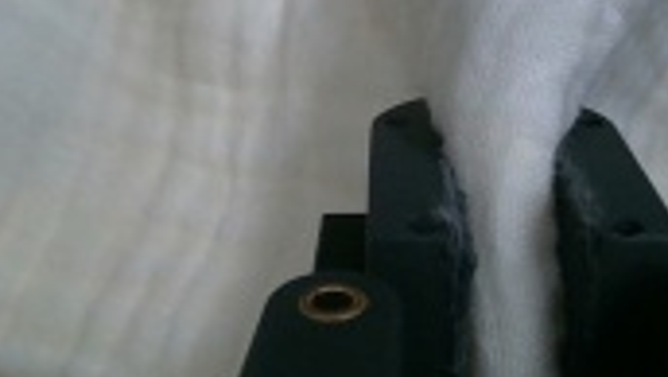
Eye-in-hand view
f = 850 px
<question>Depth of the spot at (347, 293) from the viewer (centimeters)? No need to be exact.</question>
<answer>Approx. 7 centimeters.</answer>
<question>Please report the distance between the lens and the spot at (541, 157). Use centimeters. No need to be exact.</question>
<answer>Approx. 9 centimeters.</answer>
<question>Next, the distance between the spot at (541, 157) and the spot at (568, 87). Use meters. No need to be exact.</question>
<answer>Approx. 0.01 meters.</answer>
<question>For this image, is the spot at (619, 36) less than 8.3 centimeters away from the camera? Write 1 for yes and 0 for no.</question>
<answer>0</answer>
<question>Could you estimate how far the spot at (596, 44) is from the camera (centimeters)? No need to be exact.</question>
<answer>Approx. 10 centimeters.</answer>
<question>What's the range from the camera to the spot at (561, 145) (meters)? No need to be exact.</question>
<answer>Approx. 0.09 meters.</answer>
